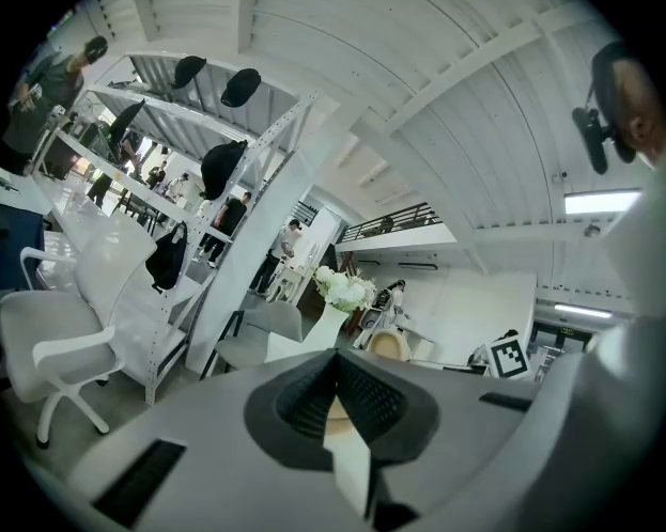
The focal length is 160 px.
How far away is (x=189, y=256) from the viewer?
0.502 meters

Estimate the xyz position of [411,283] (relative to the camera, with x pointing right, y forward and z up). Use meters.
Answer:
(2.071, 4.018, -0.463)

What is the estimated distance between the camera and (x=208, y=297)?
898 millimetres

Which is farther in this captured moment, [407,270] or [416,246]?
[407,270]

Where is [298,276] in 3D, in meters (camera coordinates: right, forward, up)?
(-0.660, 3.060, -0.196)

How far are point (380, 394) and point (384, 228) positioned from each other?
4.965 metres

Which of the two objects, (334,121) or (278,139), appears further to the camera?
(334,121)

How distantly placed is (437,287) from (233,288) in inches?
153.48

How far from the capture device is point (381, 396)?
6.2 cm

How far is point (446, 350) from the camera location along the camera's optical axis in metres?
2.501

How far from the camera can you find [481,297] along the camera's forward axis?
2.405 m

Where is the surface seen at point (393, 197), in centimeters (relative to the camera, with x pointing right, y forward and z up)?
(225.1, 551.9, 256.6)

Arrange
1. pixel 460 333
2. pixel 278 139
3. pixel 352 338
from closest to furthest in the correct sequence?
pixel 278 139 → pixel 460 333 → pixel 352 338

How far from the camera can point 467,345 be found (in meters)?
2.226

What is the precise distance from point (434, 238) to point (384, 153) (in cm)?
184.9

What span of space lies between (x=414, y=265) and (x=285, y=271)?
2.982 m

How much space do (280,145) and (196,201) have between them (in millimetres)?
4839

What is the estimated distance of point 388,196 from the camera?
5.765 meters

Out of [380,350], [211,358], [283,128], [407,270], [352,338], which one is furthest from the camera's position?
[407,270]

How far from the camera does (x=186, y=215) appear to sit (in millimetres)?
484

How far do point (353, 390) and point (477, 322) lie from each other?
11.687 ft

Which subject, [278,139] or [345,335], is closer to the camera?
[278,139]

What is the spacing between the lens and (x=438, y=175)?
1.657 meters
